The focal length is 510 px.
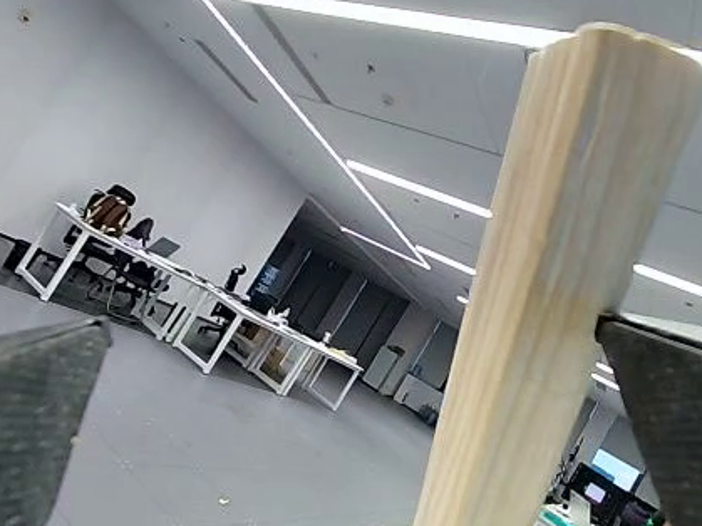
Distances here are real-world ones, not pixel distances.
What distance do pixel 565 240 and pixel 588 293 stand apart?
0.012 m

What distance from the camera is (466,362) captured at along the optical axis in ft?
0.361

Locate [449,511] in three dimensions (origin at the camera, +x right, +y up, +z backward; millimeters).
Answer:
(24, -60, -114)

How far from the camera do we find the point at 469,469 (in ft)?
0.356

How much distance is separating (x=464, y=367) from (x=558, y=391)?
0.81 inches

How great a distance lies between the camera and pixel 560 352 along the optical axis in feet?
0.319

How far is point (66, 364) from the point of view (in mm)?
83

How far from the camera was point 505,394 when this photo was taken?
0.101 metres

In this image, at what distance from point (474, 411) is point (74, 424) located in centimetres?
7.6

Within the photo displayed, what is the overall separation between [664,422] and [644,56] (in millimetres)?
62

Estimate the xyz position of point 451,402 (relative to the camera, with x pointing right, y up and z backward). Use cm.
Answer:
(2.3, -3.3, -11.4)

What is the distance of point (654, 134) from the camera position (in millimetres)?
89

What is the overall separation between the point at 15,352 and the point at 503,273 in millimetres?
82

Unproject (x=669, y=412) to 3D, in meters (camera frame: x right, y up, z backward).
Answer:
(0.047, -0.022, -0.069)

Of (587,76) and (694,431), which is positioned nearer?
(694,431)

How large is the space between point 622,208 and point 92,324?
9.7cm

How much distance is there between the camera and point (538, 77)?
3.96 inches

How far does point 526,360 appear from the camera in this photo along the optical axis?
0.323ft

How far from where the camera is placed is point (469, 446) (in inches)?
4.24
